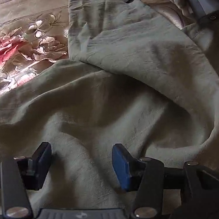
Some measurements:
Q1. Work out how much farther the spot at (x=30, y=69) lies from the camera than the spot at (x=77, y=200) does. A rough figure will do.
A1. Roughly 141 millimeters

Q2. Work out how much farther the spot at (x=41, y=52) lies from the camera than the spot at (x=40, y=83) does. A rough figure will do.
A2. Roughly 88 millimeters

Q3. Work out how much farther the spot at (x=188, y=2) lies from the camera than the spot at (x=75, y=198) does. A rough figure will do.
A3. Roughly 113 millimeters

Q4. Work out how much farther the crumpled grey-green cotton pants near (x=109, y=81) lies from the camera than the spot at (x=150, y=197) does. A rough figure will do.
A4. Roughly 131 millimeters

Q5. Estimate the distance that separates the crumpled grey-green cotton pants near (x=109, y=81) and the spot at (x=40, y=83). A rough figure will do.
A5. Roughly 71 millimeters

